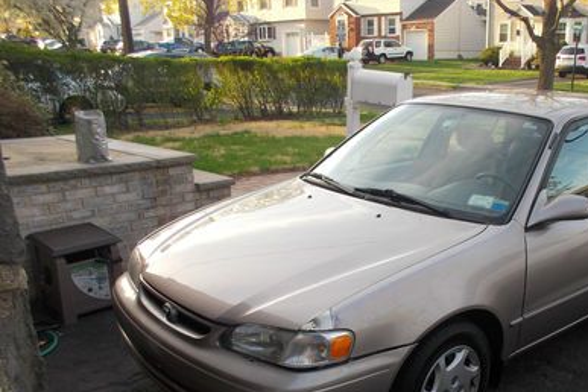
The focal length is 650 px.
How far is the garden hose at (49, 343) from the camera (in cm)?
434.8
